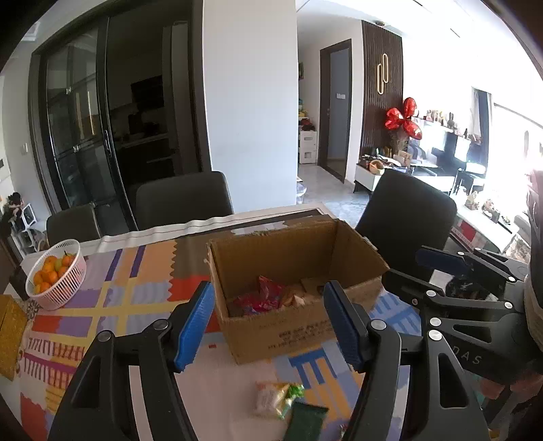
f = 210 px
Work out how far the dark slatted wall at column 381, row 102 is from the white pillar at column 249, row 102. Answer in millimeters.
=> 1836 mm.
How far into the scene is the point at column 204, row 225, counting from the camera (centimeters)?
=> 62.3 cm.
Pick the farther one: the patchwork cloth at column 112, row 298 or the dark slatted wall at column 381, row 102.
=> The dark slatted wall.
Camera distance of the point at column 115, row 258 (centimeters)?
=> 49.1 cm.
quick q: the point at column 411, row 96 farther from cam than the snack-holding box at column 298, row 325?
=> Yes.
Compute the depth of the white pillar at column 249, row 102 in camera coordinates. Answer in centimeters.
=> 111.1 cm.
